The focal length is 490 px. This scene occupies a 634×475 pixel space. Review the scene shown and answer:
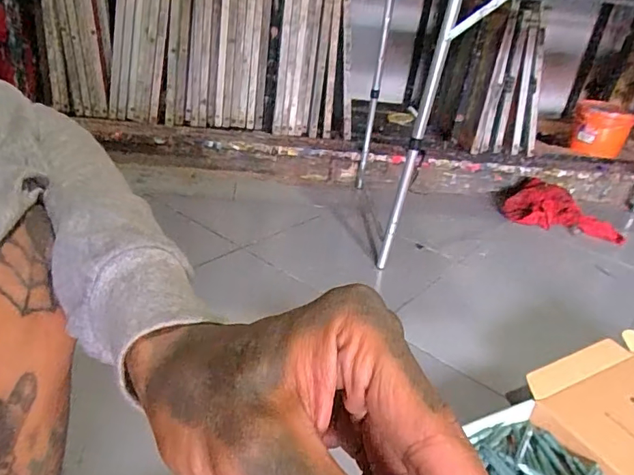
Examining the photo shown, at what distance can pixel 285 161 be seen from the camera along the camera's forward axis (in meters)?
1.549

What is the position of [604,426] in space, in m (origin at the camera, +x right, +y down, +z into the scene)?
(0.436, 0.288, 0.748)

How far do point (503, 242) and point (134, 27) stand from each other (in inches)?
47.52

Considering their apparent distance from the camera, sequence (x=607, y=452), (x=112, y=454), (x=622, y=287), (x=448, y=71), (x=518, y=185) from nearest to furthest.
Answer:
(x=112, y=454)
(x=607, y=452)
(x=622, y=287)
(x=518, y=185)
(x=448, y=71)

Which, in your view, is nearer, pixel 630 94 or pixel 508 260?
pixel 508 260

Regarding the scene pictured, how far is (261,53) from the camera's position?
4.962 ft

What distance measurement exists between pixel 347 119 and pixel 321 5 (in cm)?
34.4

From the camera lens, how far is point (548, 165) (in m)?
1.633

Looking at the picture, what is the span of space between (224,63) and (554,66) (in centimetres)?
144.8

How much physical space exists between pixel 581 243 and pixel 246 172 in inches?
39.72

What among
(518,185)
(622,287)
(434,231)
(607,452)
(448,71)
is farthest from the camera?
(448,71)

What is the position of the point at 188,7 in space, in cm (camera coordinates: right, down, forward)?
(-37.2, -66.6, 140.3)

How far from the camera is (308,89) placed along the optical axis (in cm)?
156.7

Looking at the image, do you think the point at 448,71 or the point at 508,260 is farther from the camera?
the point at 448,71

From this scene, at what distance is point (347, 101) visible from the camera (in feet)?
4.973

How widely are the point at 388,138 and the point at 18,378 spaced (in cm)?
150.7

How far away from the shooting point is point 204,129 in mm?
1524

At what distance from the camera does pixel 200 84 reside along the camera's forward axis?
1522 mm

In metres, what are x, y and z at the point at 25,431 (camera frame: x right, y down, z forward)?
(-0.166, 0.110, 0.272)

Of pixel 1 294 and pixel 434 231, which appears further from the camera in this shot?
pixel 434 231

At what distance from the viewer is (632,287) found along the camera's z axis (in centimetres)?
120.0

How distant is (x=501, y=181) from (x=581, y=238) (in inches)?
12.78

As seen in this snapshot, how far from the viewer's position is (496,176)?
1.635 meters
